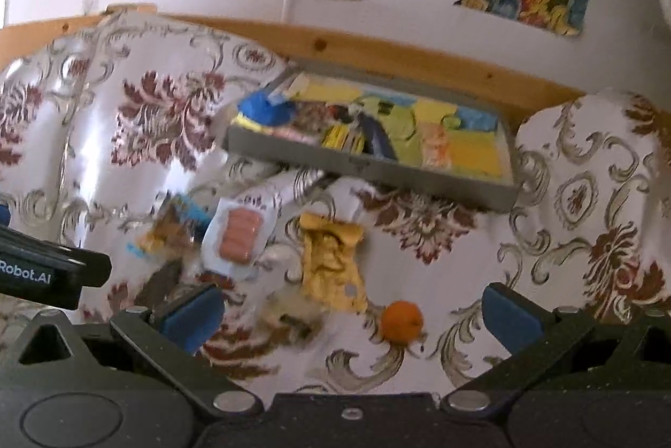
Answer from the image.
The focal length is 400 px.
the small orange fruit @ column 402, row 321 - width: 3.6 centimeters.
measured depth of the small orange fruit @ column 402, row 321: 31.1 centimeters.
